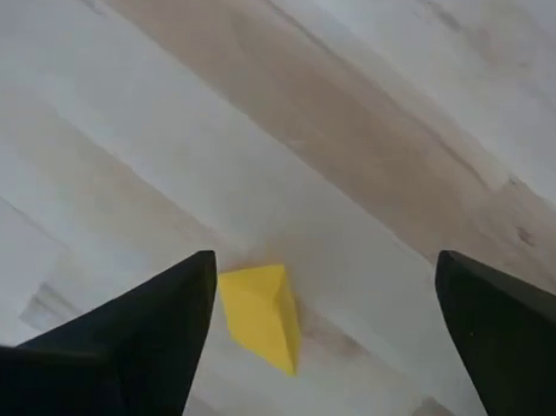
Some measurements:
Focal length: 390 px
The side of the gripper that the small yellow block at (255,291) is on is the left.
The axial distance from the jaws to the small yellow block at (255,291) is 29mm.
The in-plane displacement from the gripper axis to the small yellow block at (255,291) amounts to 24mm to the left and 27mm down.
